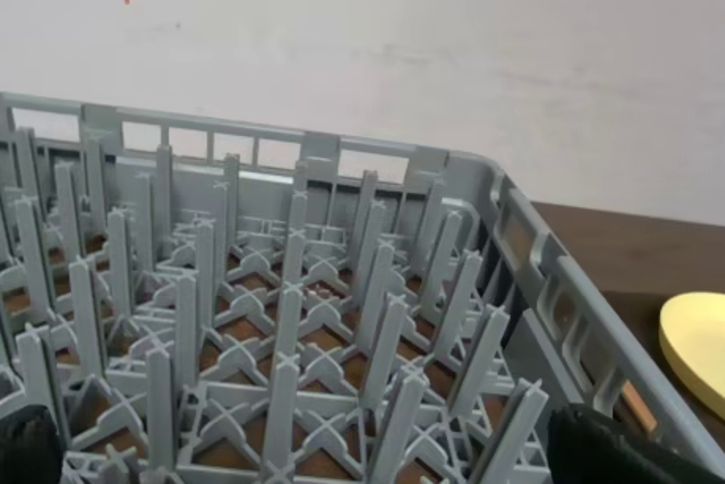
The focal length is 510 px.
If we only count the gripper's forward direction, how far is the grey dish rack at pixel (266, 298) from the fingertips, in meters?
0.253 m
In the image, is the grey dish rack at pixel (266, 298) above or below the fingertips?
Above
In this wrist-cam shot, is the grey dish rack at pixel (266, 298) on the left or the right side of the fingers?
Left
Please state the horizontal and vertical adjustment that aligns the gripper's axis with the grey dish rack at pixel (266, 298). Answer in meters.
0.024 m left, 0.124 m down
